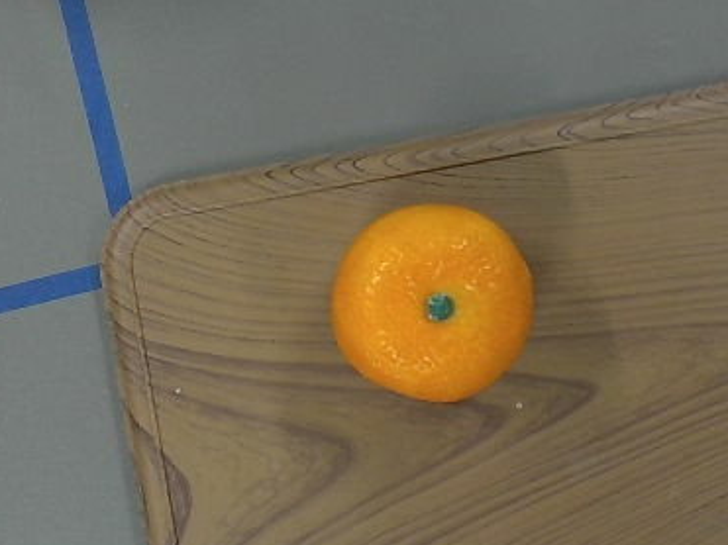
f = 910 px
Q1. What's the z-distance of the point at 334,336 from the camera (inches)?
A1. 13.9 in

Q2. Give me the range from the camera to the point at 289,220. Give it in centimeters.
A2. 35.3 cm

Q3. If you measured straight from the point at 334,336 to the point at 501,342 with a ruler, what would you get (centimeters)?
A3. 7.7 cm

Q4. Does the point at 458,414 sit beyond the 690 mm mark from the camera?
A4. Nope

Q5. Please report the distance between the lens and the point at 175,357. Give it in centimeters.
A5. 35.3 cm

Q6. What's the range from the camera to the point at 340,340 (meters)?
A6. 0.318 m

